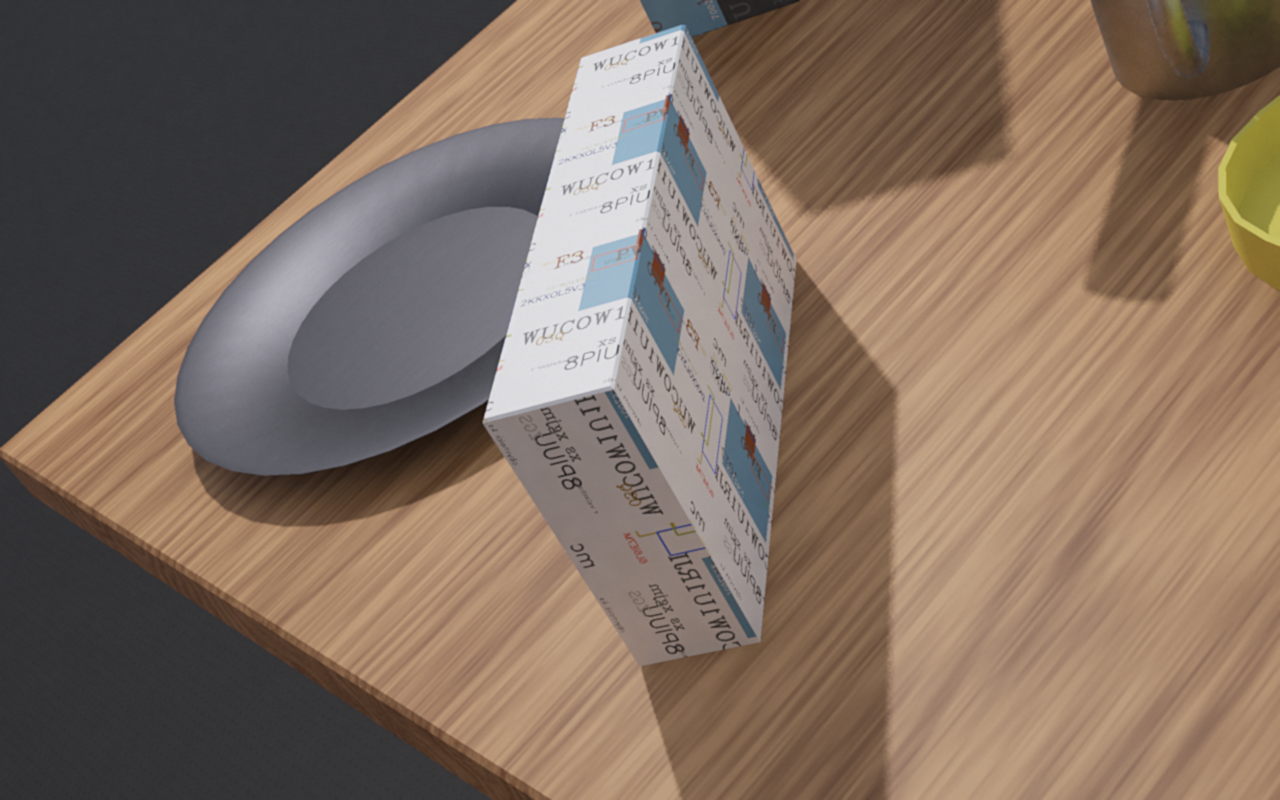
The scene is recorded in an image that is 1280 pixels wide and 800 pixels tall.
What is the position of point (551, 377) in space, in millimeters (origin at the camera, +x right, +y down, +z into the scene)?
(-22, -6, 472)

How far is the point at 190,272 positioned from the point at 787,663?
1.871m

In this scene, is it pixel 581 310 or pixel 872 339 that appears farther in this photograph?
pixel 872 339

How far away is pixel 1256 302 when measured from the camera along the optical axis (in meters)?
0.532

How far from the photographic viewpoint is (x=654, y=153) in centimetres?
53.4

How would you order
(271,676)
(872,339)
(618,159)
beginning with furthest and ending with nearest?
(271,676), (872,339), (618,159)

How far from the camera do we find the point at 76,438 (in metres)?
0.765

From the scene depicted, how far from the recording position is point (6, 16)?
3.345 metres

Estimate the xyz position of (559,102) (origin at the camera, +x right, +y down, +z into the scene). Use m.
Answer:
(-0.035, -0.128, 0.805)

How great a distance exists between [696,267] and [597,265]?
4.7cm

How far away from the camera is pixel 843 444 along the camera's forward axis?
561 millimetres

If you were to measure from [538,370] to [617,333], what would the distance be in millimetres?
22

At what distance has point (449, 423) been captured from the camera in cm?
65.9

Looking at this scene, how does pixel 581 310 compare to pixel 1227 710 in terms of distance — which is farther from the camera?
pixel 581 310

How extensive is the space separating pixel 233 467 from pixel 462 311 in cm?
10.3

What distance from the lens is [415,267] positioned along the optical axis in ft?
2.437

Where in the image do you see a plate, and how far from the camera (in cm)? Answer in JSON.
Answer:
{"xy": [371, 309], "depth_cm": 73.3}

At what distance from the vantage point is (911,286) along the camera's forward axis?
23.81 inches
